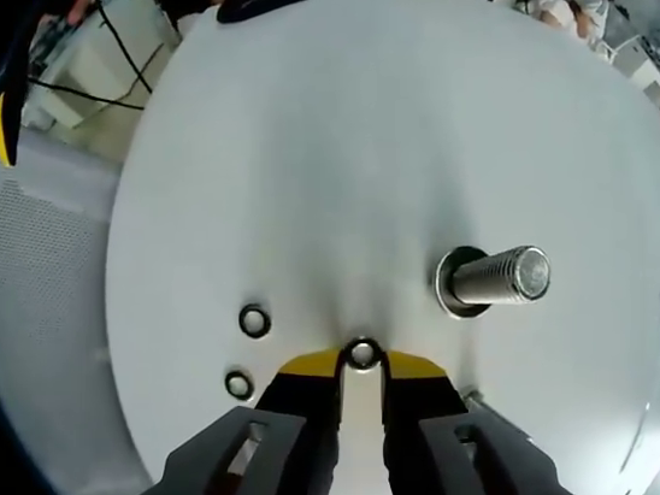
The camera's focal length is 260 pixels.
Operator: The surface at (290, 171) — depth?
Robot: 14.8 cm
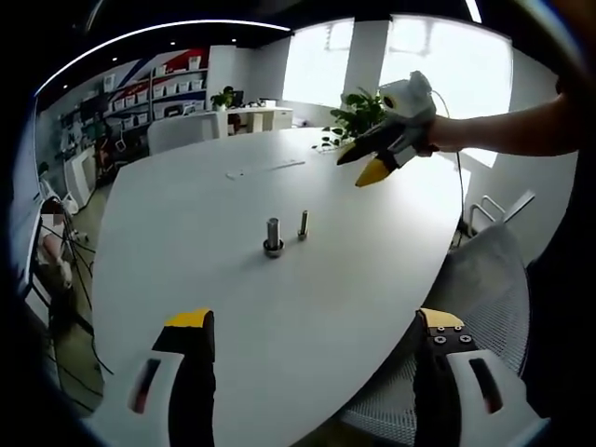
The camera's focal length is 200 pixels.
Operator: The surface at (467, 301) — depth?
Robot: 24.1 cm
